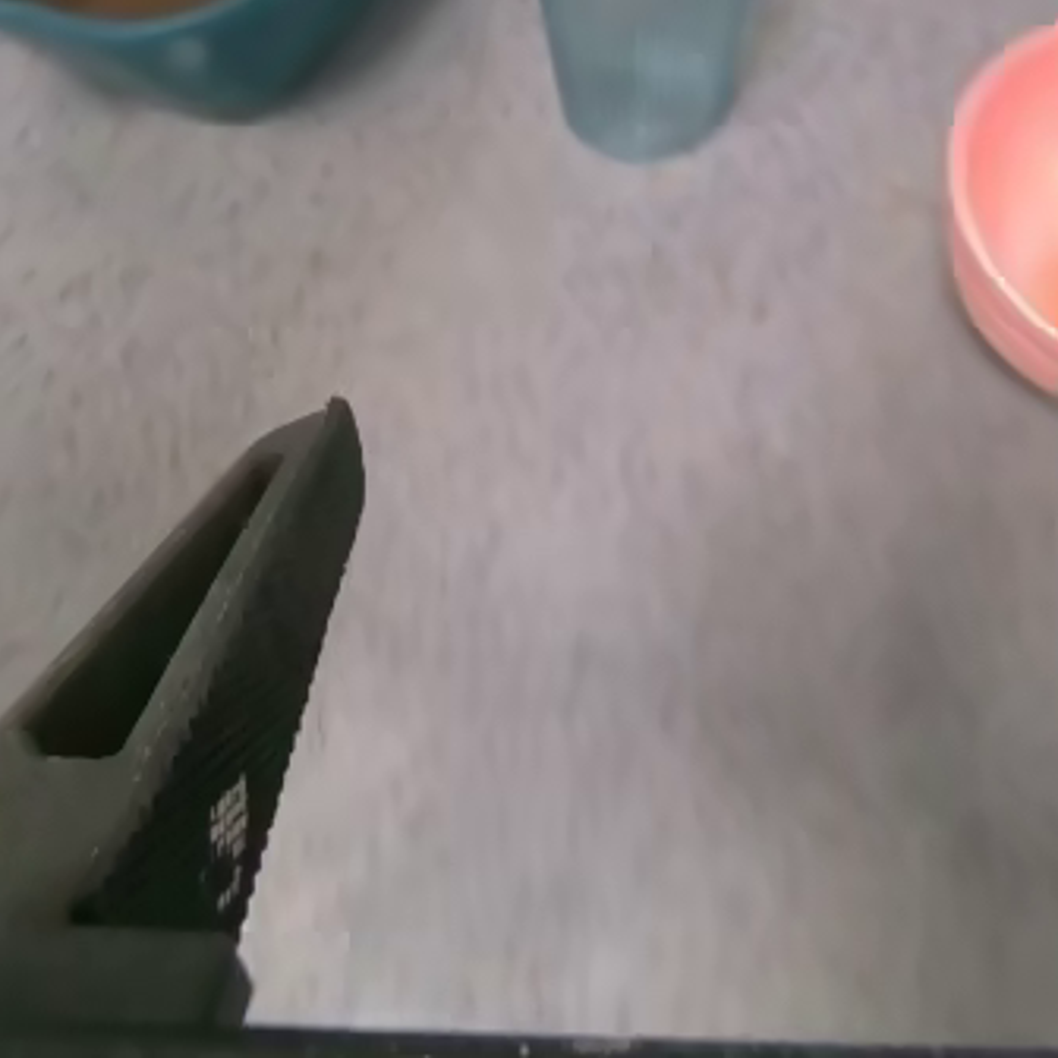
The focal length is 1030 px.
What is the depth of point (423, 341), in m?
0.39
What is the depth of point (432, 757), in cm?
33.6
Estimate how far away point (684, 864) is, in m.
0.32
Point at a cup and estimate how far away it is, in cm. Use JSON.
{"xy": [643, 26], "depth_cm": 34.7}
